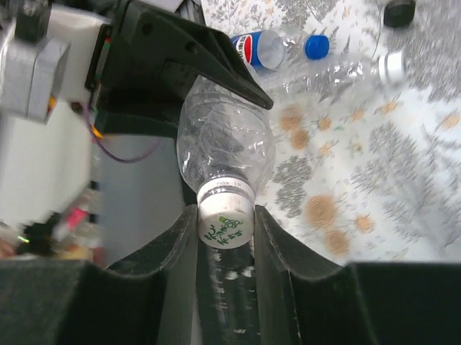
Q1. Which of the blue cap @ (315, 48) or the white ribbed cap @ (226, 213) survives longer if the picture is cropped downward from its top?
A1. the white ribbed cap

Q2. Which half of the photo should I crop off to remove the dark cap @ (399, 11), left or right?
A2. right

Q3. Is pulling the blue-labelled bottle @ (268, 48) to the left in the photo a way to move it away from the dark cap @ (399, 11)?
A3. yes

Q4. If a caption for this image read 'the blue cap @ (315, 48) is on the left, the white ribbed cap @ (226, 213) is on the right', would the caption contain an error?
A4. yes

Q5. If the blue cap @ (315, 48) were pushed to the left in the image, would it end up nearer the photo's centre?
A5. yes

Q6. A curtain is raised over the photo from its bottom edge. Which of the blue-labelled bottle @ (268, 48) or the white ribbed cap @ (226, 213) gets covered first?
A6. the white ribbed cap

